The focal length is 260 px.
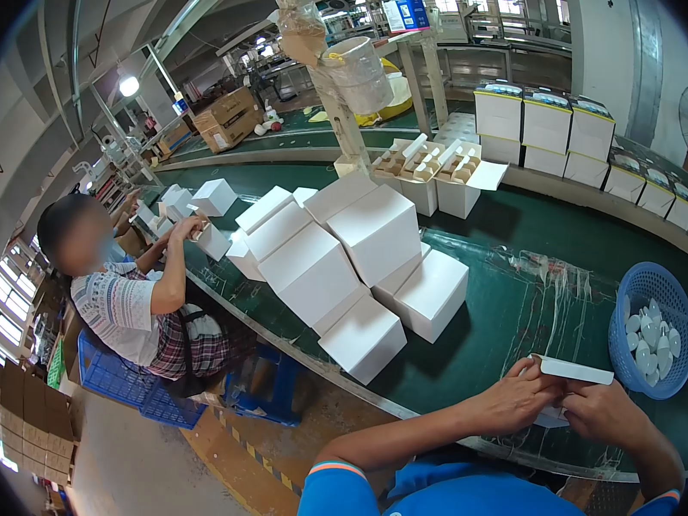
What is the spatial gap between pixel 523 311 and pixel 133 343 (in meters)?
0.96

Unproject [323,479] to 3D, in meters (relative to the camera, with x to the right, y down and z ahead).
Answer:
(-0.026, 0.266, 0.233)

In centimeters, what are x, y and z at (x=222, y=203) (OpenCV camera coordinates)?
(-53.5, -24.3, 106.2)

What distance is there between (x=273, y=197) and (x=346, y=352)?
33.8 centimetres

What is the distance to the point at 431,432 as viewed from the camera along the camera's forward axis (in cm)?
25.6

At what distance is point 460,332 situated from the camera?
18.05 inches

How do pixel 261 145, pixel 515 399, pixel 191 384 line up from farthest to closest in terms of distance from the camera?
pixel 261 145, pixel 191 384, pixel 515 399

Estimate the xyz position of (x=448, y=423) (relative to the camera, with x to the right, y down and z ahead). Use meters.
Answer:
(0.127, 0.201, 0.257)

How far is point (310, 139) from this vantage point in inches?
49.80

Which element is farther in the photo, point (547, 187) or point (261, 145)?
point (261, 145)

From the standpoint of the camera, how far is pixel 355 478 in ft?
0.77

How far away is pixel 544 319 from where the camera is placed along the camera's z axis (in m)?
0.40

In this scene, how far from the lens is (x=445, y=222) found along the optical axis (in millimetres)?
645

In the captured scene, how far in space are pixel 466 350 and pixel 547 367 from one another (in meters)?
0.22

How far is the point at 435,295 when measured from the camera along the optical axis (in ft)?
1.32

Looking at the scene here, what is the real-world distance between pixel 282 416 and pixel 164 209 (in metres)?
1.17

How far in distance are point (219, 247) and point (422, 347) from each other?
75.6 centimetres

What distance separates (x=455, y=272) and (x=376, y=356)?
0.635ft

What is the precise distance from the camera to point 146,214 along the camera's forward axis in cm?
137.7

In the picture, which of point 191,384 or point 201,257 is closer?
point 191,384

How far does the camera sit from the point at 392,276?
45.2 centimetres

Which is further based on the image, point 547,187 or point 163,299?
point 547,187

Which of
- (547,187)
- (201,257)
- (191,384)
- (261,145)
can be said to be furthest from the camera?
(261,145)
